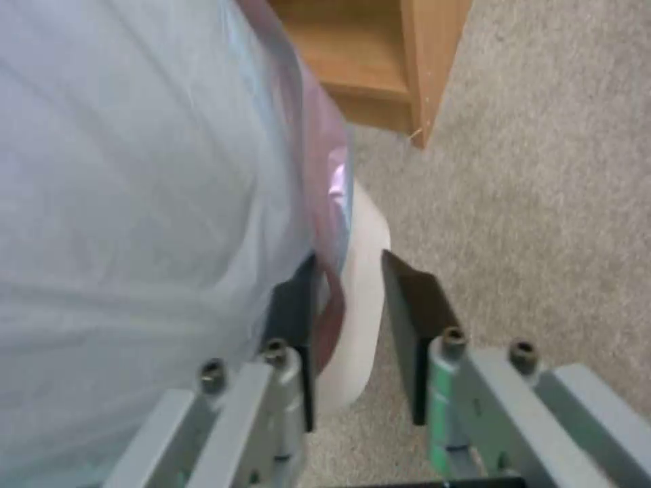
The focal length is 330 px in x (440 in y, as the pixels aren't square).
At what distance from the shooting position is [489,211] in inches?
14.88

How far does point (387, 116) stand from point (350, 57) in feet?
0.248

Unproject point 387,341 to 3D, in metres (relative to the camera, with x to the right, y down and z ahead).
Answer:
(0.066, 0.079, 0.356)

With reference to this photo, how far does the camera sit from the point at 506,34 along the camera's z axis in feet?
1.509

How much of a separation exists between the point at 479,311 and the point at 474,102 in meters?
0.219

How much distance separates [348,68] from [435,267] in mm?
219

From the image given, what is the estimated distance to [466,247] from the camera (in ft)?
1.221

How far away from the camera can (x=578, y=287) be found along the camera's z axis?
1.055 ft

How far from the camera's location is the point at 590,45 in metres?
0.415

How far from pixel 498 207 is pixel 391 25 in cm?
22.2

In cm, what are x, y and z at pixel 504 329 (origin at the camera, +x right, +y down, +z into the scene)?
(17.8, 6.4, 32.8)

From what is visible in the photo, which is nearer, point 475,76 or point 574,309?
point 574,309

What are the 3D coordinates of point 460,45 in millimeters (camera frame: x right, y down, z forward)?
(195, -218, 480)

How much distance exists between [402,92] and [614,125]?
23.8 centimetres

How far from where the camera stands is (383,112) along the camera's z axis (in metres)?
0.448

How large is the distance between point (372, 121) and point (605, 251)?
288 mm

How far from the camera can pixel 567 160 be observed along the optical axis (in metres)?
0.371

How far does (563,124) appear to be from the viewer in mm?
388

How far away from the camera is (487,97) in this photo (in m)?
0.433
